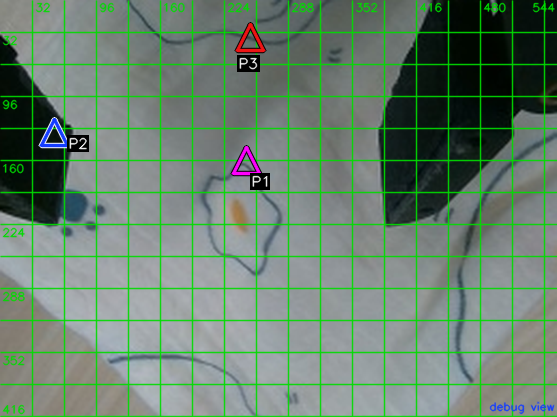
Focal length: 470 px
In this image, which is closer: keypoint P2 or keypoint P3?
keypoint P2
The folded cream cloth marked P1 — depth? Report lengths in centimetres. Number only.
13.9
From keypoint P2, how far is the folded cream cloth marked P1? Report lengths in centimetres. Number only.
5.7
